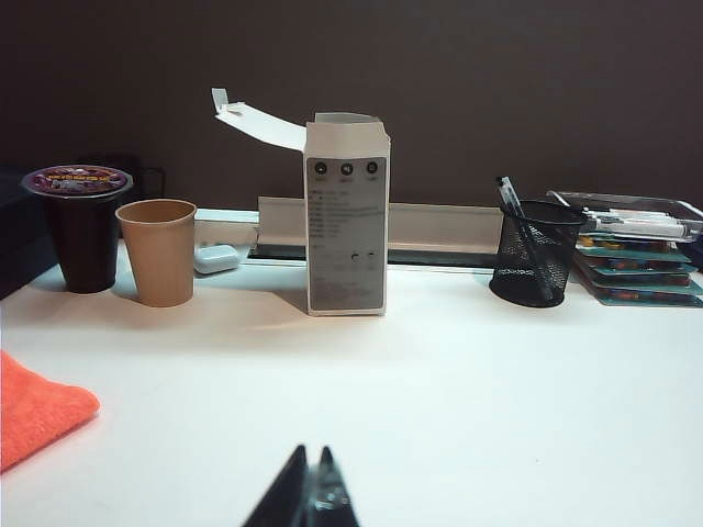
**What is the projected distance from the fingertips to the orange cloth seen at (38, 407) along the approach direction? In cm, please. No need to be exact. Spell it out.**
eighteen centimetres

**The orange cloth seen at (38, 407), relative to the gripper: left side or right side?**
left

